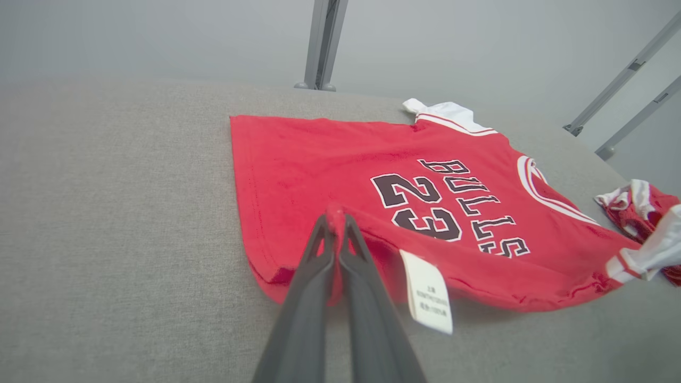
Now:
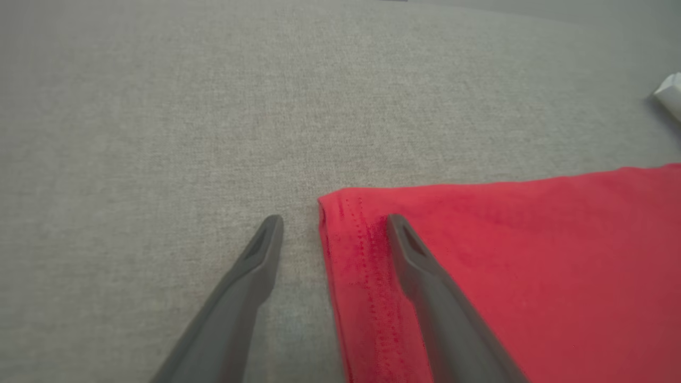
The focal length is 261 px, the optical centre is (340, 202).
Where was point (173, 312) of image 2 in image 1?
[177, 181]
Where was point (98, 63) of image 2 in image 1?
[149, 105]
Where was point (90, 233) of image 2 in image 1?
[147, 158]
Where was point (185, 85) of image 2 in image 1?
[190, 115]
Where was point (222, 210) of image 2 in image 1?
[201, 155]
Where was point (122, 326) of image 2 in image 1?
[157, 183]
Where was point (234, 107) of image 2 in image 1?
[211, 124]
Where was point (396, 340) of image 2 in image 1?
[261, 194]
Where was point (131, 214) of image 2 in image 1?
[164, 154]
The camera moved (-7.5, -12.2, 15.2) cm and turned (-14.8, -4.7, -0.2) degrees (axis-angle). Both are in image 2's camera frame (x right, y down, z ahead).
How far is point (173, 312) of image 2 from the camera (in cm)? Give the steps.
Same point in image 1: (177, 181)
Lens distortion: small
Without the rotation = (177, 181) rotated by (14.8, 4.7, 0.2) degrees = (198, 112)
Shift in y = 112 − 312 = -200 px
Pixels from centre = 112 − 202 = -90 px
Depth = (focal length × move down − pixels from centre × move ahead) ÷ shift = (261 × (-12.2) − (-90) × 15.2) ÷ (-200) = (-3184.2 − (-1368)) ÷ (-200) = -1816.2 ÷ (-200) = 9.1 cm
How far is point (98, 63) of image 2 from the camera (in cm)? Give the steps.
Same point in image 1: (149, 105)
Lens distortion: too large to triangulate
Estimated depth ≈ 13.8 cm
